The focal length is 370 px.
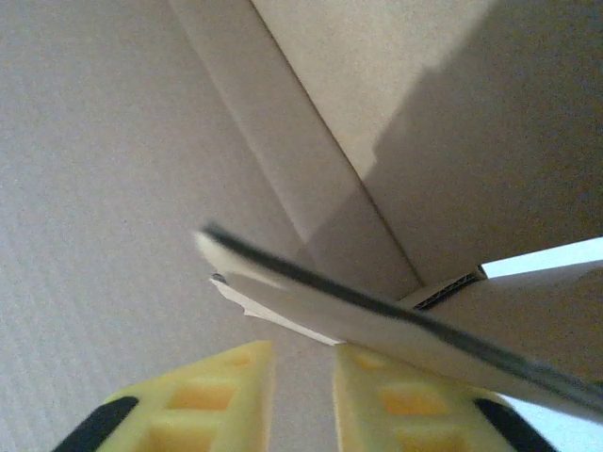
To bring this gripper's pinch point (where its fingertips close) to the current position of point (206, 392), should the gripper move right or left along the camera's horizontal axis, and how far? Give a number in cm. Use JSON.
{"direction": "left", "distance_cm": 1.9}

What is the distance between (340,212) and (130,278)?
11.0 centimetres

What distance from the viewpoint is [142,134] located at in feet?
0.622

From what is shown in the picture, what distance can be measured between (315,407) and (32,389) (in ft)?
0.401

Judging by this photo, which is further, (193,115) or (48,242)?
(193,115)

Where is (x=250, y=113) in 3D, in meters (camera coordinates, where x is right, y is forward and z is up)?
(-0.027, 0.205, 0.063)

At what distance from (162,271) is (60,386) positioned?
0.062m

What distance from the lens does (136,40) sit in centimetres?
20.1

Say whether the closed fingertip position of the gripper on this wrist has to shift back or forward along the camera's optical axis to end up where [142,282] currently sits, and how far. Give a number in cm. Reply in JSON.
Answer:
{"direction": "forward", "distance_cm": 7.8}

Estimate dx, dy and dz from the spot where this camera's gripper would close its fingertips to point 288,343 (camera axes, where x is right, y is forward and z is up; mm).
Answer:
(-7, 86, -23)

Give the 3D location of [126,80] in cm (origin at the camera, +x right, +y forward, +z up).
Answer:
(-9.2, 19.5, 7.7)

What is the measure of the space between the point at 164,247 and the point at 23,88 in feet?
0.350

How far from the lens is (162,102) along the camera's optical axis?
0.643 ft

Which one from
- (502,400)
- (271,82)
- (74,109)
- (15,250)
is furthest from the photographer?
(271,82)

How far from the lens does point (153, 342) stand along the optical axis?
167 millimetres

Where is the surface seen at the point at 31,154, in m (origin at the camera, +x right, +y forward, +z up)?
(-0.128, 0.175, 0.034)

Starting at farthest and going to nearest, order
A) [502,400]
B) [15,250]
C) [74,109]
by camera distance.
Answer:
[74,109]
[15,250]
[502,400]

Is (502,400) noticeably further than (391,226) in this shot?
No

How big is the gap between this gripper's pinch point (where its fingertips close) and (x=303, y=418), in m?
0.097

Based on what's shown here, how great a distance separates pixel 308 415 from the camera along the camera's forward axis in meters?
0.174

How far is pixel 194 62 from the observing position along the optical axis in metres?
0.206

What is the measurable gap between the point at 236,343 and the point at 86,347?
6.5cm

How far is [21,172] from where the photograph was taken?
17.3 cm

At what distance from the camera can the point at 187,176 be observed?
0.621 feet

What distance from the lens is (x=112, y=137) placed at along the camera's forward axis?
186 mm
